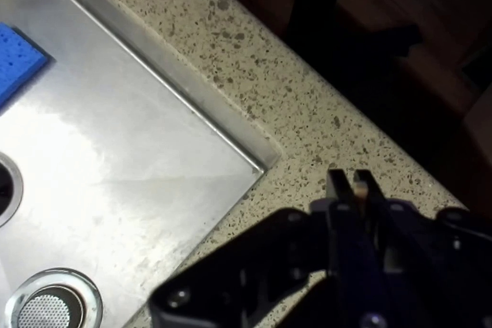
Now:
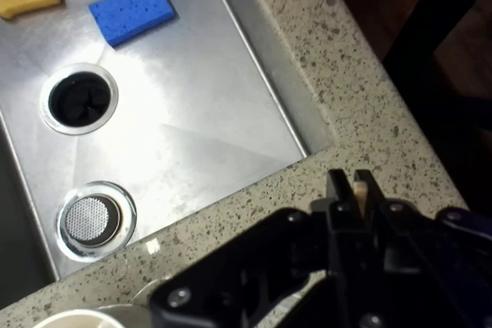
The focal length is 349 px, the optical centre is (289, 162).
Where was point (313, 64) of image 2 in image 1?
[230, 80]
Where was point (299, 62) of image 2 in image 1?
[214, 83]
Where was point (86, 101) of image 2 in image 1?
out of view
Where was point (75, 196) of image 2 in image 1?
[18, 300]
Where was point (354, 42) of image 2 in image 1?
[263, 42]
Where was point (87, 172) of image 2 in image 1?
[20, 270]
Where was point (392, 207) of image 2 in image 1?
on the gripper
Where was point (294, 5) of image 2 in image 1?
[185, 21]
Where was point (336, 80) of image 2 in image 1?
[260, 90]
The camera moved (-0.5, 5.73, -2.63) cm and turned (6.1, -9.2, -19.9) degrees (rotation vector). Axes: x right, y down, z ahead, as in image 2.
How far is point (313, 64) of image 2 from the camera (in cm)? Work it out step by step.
Match in image 1: (230, 80)
Lens distortion: small
Corrected for the turn = (230, 80) rotated by (-6.1, 9.2, 19.9) degrees = (310, 113)
Shift in y = 113 - 64 = 49 px
Pixels from centre = 113 - 162 = -49 px
Depth = (focal length * move down - pixels from centre * move ahead) / shift = (349 * 5.73 - (-49) * (-2.63)) / 49 = (1999.77 - 128.87) / 49 = 1870.9 / 49 = 38.2 cm
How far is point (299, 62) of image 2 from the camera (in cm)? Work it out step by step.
Match in image 1: (214, 83)
Lens distortion: small
Corrected for the turn = (214, 83) rotated by (-6.1, 9.2, 19.9) degrees = (295, 111)
Shift in y = 111 - 62 = 49 px
Pixels from centre = 111 - 162 = -51 px
Depth = (focal length * move down - pixels from centre * move ahead) / shift = (349 * 5.73 - (-51) * (-2.63)) / 49 = (1999.77 - 134.13) / 49 = 1865.64 / 49 = 38.1 cm
